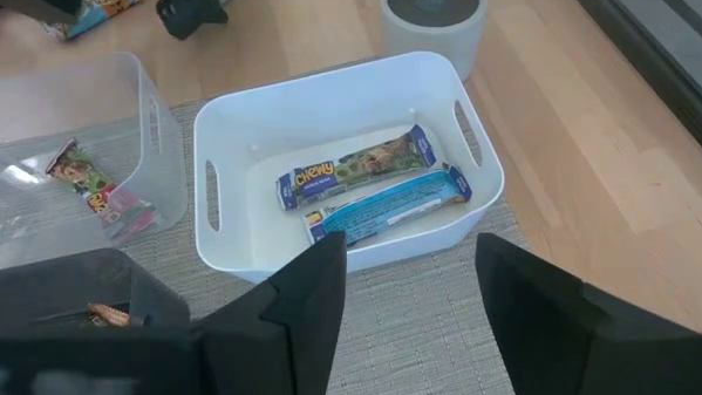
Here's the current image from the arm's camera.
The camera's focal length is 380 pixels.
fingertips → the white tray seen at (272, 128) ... 0.244 m
